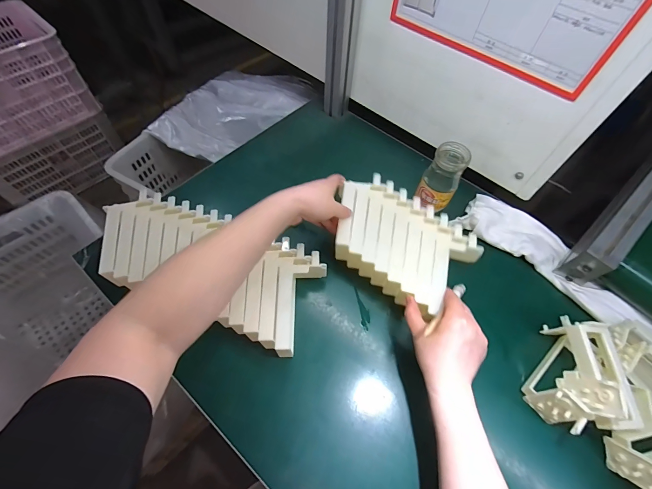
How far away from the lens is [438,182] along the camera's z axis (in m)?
0.53

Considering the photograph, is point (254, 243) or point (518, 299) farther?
point (518, 299)

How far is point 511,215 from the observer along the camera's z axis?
0.55 m

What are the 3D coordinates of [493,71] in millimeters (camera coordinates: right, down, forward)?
(255, -263, 472)

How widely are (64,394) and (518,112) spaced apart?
63.6 cm

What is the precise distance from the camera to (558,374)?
422 mm

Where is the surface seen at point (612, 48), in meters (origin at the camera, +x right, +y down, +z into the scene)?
(0.340, -0.232, 0.368)

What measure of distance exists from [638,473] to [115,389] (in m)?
0.55

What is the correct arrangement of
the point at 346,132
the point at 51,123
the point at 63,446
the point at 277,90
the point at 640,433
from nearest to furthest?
1. the point at 63,446
2. the point at 640,433
3. the point at 346,132
4. the point at 277,90
5. the point at 51,123

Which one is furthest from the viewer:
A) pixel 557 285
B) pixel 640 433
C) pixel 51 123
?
pixel 51 123

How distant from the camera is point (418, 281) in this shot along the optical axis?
0.43 m

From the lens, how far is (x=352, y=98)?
68.8 cm

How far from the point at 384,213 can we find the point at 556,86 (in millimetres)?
288

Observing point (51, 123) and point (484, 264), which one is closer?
point (484, 264)

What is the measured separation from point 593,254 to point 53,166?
184.3 cm

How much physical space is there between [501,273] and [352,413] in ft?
1.10

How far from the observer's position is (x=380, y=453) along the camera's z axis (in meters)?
0.39

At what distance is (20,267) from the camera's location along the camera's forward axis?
2.585 feet

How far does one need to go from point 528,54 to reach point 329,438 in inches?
22.67

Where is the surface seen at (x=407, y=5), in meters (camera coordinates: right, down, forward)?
(0.129, -0.379, 0.492)

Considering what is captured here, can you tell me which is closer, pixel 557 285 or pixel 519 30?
pixel 519 30

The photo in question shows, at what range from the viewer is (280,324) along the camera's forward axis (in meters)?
0.42

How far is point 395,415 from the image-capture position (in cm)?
40.6
